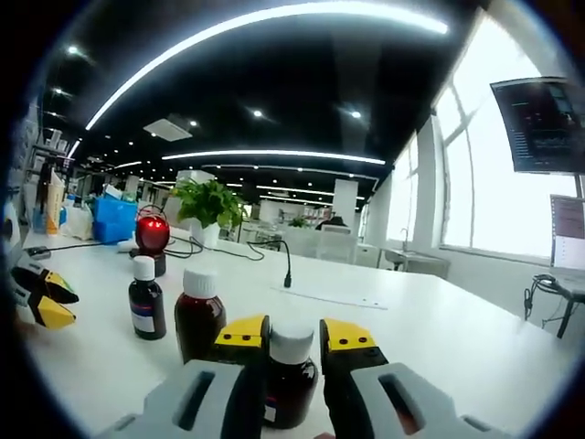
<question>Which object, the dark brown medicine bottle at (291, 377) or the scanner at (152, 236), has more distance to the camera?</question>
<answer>the scanner</answer>
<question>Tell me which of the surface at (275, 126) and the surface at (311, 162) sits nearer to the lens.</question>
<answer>the surface at (275, 126)</answer>
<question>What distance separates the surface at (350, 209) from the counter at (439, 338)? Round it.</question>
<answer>about 4.9 m</answer>
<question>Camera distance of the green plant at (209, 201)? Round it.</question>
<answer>about 0.8 m</answer>
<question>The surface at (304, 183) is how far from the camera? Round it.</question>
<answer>about 5.2 m</answer>
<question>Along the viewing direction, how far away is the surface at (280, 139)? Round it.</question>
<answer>about 3.7 m</answer>
